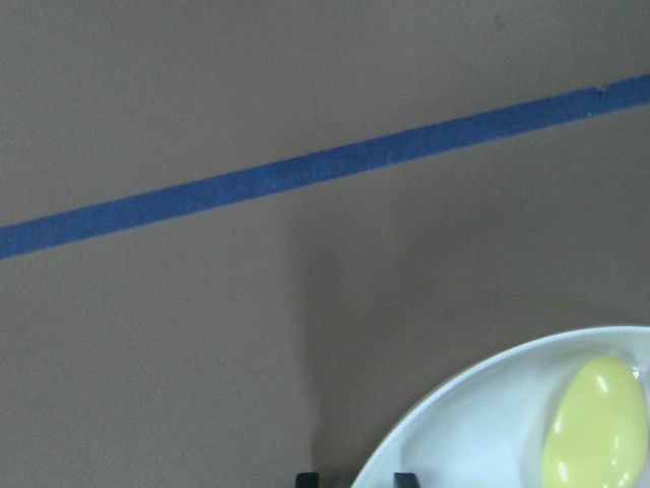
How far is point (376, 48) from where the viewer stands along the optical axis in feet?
0.53

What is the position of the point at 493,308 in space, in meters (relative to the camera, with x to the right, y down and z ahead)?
(0.060, 0.022, 0.168)

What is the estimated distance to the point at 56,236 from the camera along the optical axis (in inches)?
6.28

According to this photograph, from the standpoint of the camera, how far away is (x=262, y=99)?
0.526ft

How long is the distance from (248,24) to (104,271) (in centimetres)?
9.7

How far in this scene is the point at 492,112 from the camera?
164mm

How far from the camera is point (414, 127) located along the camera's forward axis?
16.3 cm

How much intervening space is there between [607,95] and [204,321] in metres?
0.16

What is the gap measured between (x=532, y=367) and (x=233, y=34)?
15.1cm

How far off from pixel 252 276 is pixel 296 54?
0.08 metres

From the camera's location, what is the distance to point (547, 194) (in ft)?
0.55

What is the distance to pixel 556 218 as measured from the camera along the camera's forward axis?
6.58 inches

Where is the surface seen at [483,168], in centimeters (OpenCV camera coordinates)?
(5.6, -2.7, 16.5)

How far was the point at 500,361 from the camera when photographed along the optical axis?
15.6 centimetres

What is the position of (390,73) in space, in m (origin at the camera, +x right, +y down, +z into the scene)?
(0.022, -0.059, 0.162)

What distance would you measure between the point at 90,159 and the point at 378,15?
0.11 m

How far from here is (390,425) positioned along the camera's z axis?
169 millimetres

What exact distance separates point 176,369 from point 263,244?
0.05 m
